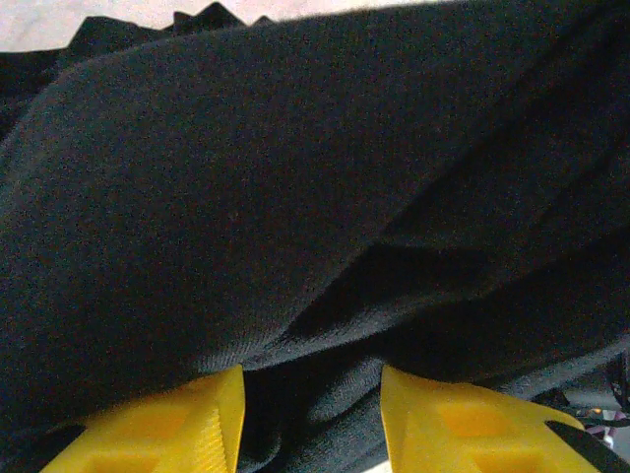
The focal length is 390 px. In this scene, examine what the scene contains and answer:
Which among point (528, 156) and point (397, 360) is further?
point (397, 360)

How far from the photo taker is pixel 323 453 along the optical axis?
10.3 cm

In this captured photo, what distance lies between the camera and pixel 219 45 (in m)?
0.065

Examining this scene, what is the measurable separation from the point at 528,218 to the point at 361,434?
6.9 cm

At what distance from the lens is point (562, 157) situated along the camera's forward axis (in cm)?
6.4

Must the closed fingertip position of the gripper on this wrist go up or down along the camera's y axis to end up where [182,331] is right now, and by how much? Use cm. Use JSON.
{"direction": "up", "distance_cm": 2.0}

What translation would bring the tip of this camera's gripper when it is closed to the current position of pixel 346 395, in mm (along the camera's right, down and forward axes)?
(8, 4, 2)

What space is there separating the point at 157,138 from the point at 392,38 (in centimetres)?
4.1

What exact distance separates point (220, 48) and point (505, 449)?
0.078 m

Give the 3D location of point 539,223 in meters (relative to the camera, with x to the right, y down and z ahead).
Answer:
(0.040, -0.003, 0.066)

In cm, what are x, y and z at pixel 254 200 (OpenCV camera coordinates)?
(-0.9, -0.6, 6.2)

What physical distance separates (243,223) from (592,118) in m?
0.060

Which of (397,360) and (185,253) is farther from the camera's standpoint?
(397,360)

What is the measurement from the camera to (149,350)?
6.3 centimetres

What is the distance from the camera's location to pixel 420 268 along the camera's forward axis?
0.073 metres

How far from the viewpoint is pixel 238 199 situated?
62 mm

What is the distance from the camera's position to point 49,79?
23.3 centimetres

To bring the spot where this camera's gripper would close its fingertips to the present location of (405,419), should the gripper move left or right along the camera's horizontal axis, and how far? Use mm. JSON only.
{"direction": "right", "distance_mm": 18}

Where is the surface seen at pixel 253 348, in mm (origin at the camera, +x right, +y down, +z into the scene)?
(-10, 20, 68)

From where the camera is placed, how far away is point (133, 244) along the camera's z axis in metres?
0.062

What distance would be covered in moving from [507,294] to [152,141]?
70mm

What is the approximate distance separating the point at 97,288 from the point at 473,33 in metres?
0.071

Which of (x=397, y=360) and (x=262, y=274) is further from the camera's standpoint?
(x=397, y=360)

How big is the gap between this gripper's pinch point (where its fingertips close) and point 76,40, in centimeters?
25.6

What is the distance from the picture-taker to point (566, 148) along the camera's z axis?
6.4cm
